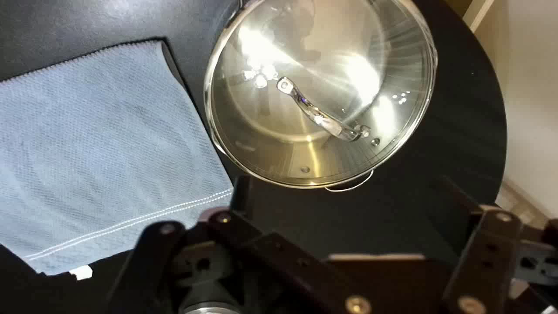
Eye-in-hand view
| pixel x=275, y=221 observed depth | 0.608 m |
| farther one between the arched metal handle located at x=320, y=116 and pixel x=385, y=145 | Pixel x=385, y=145 |
